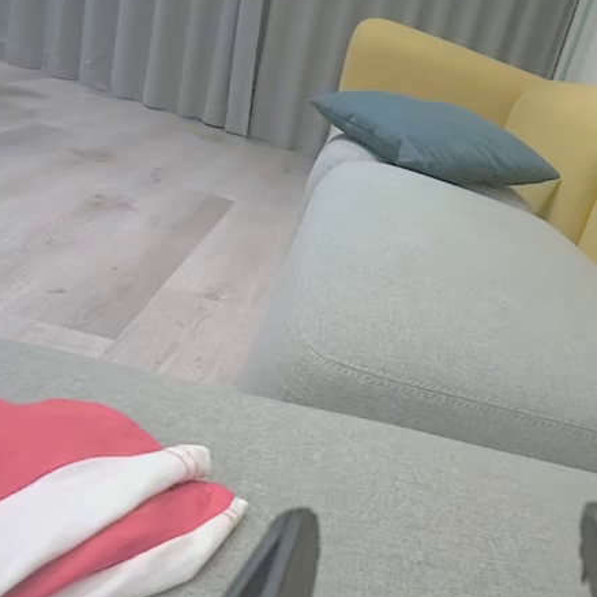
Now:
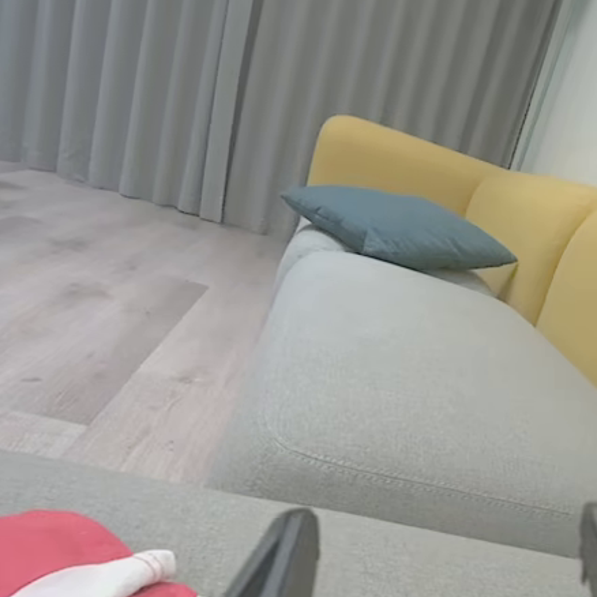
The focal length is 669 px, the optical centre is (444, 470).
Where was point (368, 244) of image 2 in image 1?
[403, 154]
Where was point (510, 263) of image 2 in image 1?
[552, 179]
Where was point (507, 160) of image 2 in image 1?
[550, 70]
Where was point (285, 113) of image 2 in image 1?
[315, 18]
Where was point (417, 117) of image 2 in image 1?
[455, 24]
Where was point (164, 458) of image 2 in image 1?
[192, 375]
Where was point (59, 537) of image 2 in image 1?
[82, 427]
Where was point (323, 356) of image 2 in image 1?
[359, 263]
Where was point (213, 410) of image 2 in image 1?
[241, 328]
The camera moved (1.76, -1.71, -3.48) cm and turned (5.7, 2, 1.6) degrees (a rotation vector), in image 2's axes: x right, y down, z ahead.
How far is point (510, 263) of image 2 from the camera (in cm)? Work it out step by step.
Same point in image 1: (552, 179)
Lens distortion: small
Without the rotation = (552, 179) rotated by (-5.7, -2, -1.6) degrees = (518, 254)
Shift in y = 254 - 263 = -9 px, too small to triangulate
Estimated depth ≈ 186.6 cm
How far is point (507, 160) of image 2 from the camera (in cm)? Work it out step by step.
Same point in image 1: (550, 70)
Lens distortion: too large to triangulate
Estimated depth ≈ 351.9 cm
